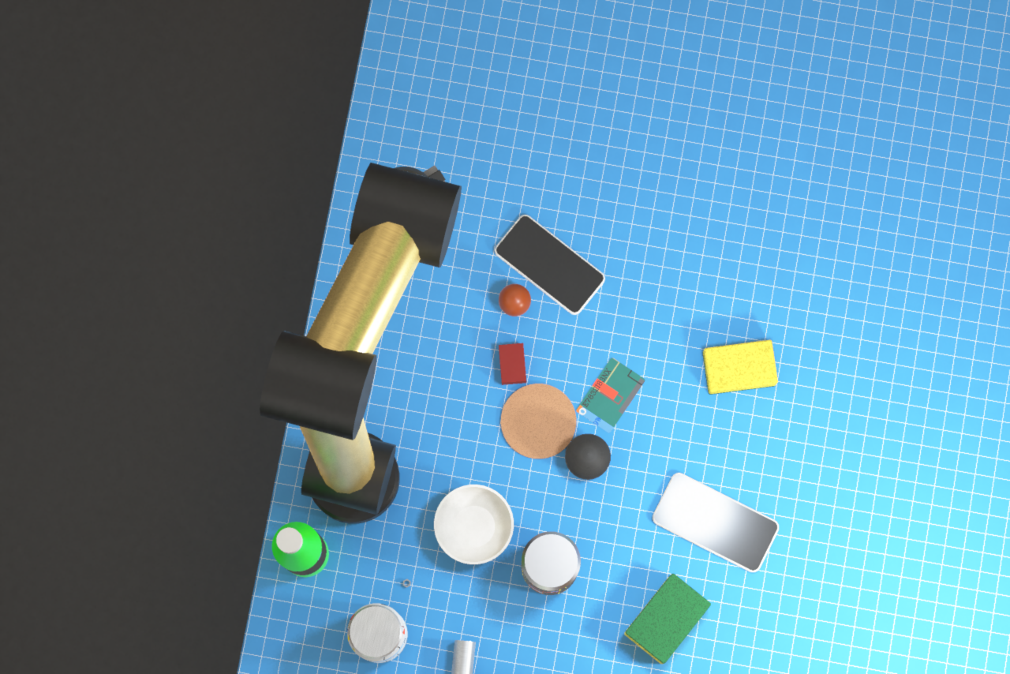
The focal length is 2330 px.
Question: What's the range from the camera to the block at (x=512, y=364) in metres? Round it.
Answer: 3.0 m

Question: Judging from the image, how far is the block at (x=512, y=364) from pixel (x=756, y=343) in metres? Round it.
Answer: 0.3 m

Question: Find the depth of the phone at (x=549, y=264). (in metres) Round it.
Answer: 3.1 m

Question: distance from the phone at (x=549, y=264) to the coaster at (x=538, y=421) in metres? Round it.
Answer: 0.2 m

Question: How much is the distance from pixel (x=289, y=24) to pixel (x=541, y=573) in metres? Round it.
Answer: 1.3 m

